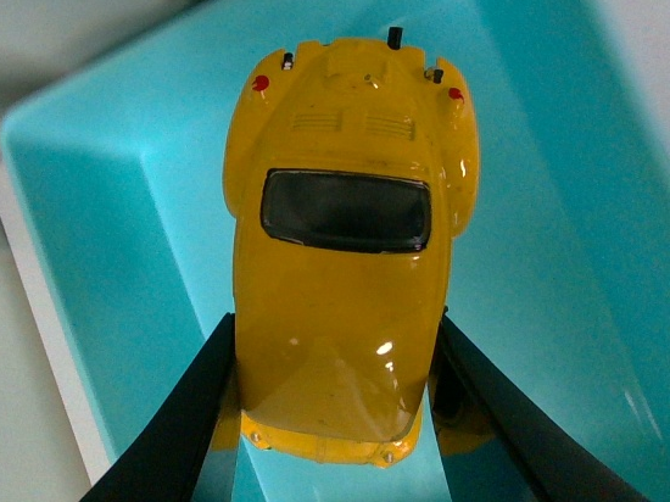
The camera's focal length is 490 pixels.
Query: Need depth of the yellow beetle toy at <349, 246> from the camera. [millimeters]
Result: 74mm.
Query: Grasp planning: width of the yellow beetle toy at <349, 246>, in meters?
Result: 0.034m.
